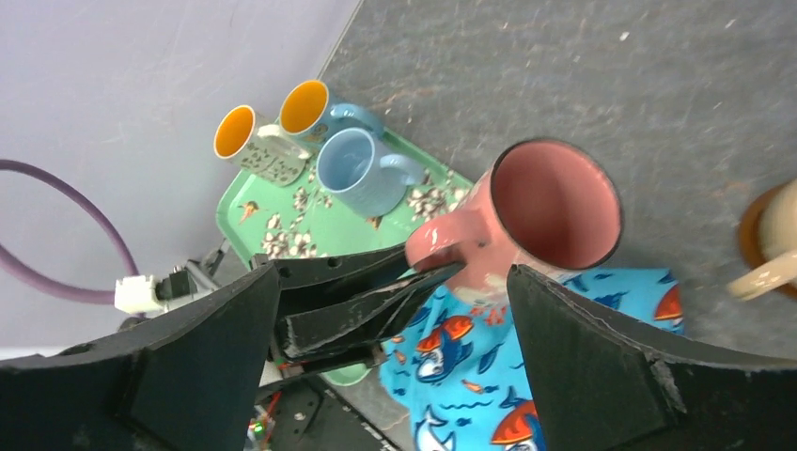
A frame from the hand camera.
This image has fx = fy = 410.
After turning the image 90 degrees counterclockwise, is the light blue mug at (367, 174) above or below the pink mug at (535, 218)?
Options: below | above
below
Suppose the pink mug at (535, 218) and a cup placed at the exact middle of the image trade positions. Which way does the cup travel, left or right?
Options: left | right
right
